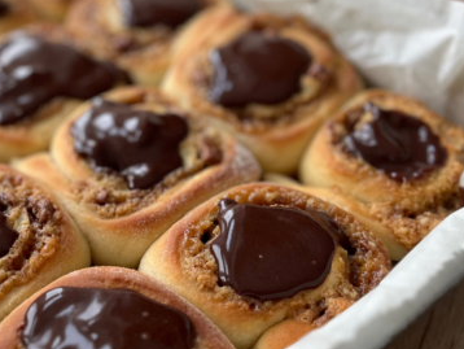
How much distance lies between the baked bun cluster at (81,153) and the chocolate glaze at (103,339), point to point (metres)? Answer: 0.096
